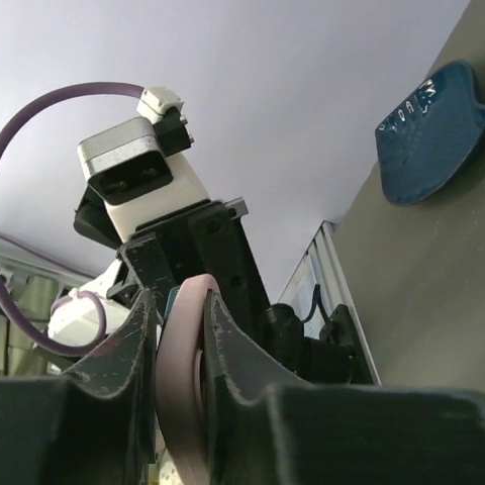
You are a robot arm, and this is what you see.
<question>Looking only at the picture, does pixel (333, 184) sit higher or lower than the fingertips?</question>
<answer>higher</answer>
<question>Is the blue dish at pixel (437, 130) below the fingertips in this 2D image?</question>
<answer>no</answer>
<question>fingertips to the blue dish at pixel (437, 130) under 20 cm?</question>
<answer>no</answer>
